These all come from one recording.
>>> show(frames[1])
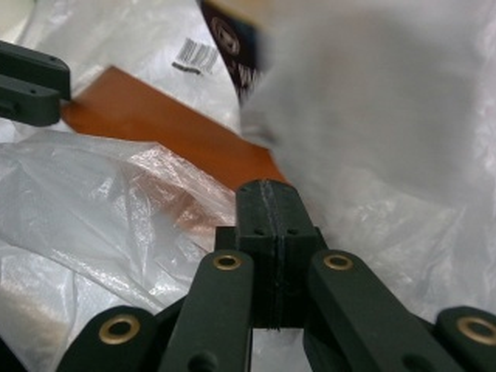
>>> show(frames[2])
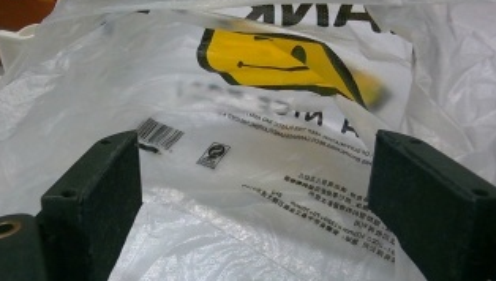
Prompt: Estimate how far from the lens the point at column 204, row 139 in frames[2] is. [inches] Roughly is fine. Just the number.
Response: 9

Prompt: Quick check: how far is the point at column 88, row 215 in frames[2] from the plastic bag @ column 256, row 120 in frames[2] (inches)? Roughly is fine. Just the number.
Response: 7

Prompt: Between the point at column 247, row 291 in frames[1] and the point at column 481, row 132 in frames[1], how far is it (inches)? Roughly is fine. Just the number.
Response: 7

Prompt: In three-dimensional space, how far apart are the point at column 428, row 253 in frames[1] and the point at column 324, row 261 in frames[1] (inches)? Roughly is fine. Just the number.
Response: 4

